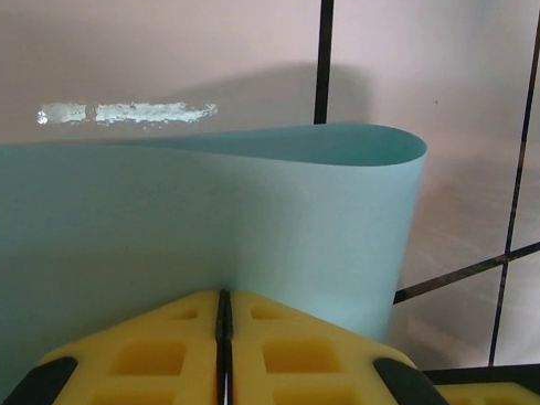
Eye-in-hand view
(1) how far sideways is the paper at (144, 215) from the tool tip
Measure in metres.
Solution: left 0.015 metres
